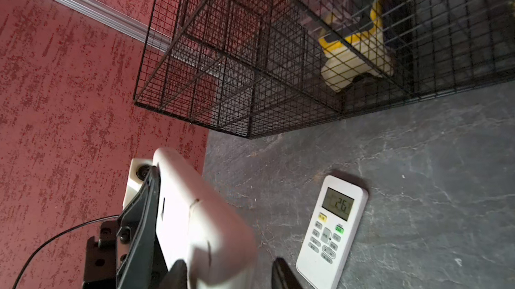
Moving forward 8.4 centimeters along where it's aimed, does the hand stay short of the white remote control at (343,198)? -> yes
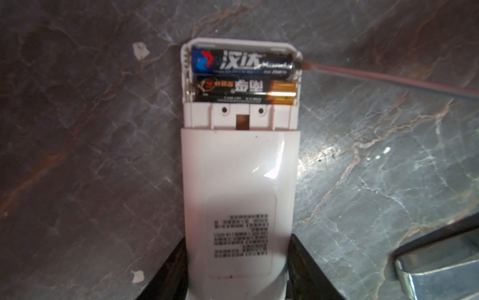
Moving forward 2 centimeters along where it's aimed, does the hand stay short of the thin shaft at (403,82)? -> yes
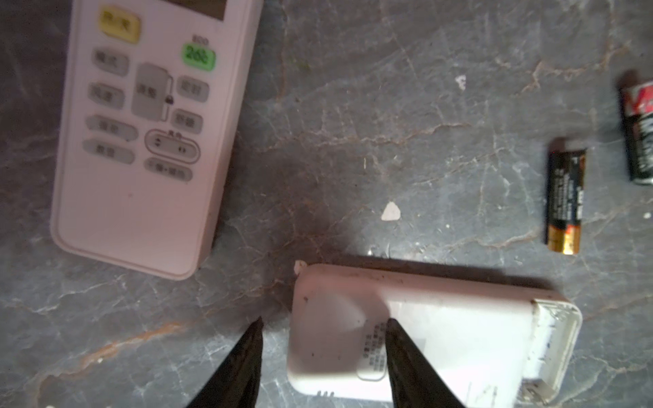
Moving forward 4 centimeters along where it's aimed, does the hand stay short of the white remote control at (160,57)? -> no
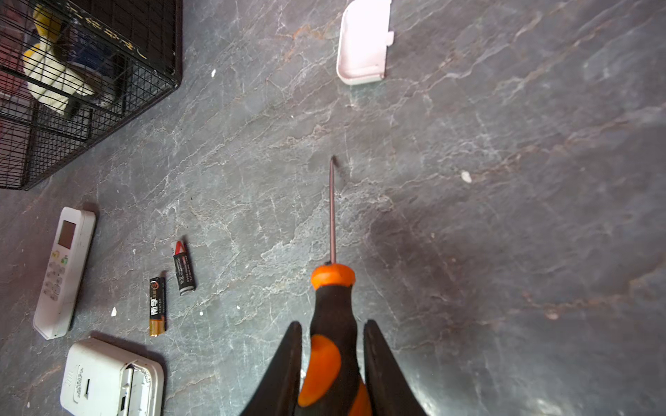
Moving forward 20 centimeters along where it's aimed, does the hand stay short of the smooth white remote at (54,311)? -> no
